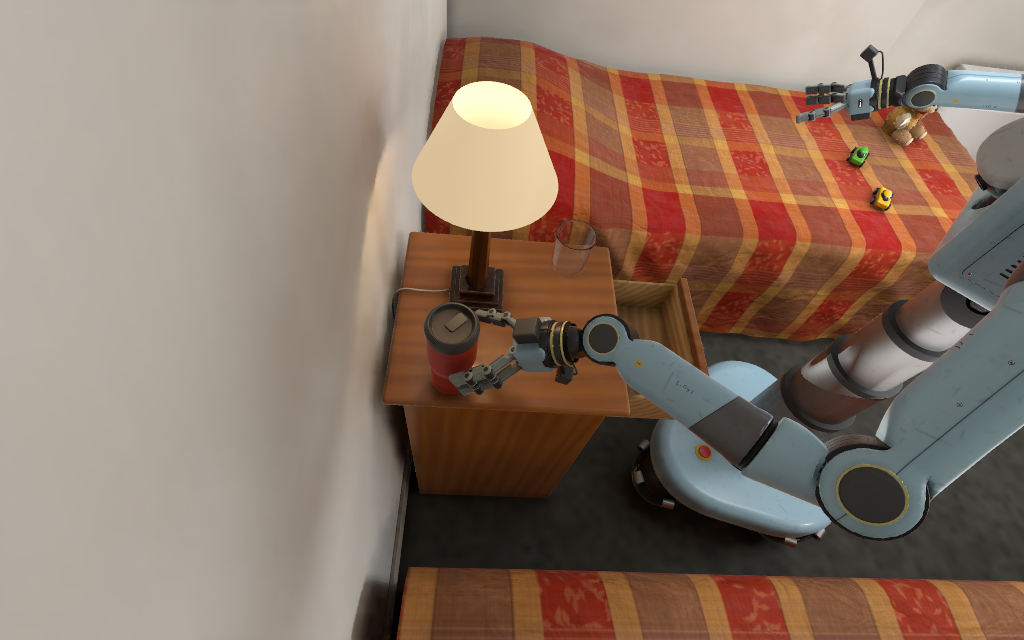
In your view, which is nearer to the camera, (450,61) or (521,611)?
(521,611)

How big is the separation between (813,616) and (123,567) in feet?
3.614

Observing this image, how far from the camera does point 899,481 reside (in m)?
0.474

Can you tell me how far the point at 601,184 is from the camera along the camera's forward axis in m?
1.440

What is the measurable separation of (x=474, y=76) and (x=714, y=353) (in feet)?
4.137

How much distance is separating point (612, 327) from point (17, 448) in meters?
0.553

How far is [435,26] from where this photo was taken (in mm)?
1438

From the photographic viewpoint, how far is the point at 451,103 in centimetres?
61.7

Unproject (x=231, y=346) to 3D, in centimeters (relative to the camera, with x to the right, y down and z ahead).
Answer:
(-18.4, 1.7, 32.2)

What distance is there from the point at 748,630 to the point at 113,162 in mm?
1090

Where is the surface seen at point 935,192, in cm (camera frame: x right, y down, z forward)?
(144.5, -43.5, 167.6)

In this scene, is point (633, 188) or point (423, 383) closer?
point (423, 383)

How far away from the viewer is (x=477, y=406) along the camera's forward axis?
83.5 cm

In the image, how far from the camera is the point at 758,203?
153.9 centimetres

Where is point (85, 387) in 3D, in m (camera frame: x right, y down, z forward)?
(-0.173, 0.027, 0.200)

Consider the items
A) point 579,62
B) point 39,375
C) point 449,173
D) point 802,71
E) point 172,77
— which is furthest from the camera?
point 802,71

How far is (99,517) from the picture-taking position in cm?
21.3

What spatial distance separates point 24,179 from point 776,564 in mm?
1753

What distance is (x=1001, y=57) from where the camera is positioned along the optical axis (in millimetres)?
1914

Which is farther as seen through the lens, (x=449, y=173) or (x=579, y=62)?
(x=579, y=62)

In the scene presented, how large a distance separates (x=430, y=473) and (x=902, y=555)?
1449 millimetres

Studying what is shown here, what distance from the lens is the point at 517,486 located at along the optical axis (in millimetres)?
1358

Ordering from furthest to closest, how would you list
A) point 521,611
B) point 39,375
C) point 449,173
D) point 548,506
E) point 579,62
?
point 579,62 > point 548,506 > point 521,611 > point 449,173 > point 39,375
